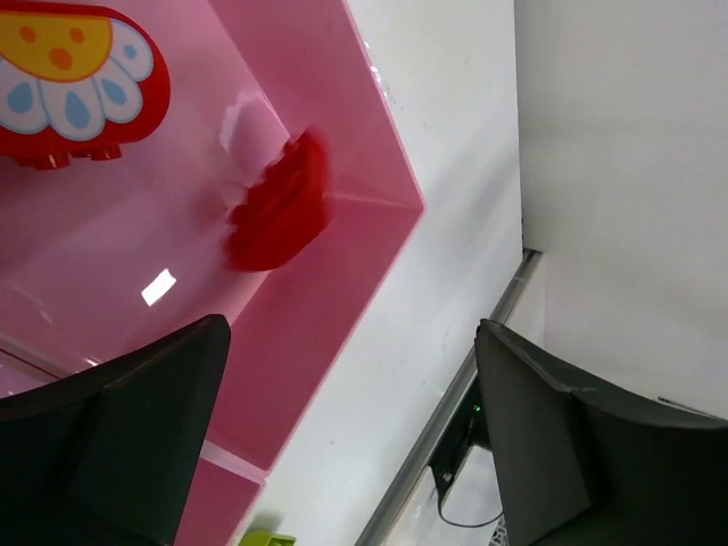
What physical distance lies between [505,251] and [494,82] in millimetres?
216

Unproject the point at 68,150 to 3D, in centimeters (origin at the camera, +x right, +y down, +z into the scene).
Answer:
(-8.6, -3.7, 12.9)

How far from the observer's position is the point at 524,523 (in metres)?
0.100

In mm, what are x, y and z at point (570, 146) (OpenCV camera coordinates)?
(264, -168, 568)

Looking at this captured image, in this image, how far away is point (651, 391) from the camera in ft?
2.533

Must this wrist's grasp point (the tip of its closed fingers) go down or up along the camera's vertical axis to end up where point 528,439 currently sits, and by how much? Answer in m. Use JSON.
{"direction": "down", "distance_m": 0.019}

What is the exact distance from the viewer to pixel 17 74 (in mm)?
117

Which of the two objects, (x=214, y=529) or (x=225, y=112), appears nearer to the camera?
(x=214, y=529)

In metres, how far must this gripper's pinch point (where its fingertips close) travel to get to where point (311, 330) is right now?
0.066

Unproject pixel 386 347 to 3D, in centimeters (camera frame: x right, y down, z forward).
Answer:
(1.9, 5.9, 37.8)

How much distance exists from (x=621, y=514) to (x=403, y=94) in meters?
0.303

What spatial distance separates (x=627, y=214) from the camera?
58.6 centimetres

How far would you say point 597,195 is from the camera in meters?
0.592

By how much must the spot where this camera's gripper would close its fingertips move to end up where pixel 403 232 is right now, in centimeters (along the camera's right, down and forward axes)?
(2.6, -3.9, 7.7)

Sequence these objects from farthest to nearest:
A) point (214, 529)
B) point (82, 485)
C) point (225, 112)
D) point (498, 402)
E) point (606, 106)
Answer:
point (606, 106) → point (225, 112) → point (214, 529) → point (498, 402) → point (82, 485)

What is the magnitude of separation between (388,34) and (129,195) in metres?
0.202

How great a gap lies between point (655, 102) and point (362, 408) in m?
0.455

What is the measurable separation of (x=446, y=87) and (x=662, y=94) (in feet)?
0.920

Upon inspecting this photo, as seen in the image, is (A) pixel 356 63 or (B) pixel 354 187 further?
(B) pixel 354 187

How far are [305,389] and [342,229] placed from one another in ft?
0.306

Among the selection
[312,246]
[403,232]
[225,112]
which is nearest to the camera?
[225,112]

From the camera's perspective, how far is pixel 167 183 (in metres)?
0.190

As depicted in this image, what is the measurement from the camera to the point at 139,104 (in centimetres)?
14.2

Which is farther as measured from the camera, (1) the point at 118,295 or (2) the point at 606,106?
(2) the point at 606,106

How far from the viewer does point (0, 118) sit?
0.116 meters

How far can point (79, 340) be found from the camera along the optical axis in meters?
0.173

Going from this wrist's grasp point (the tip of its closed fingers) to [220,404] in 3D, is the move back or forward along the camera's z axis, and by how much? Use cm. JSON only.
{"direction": "forward", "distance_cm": 5.6}
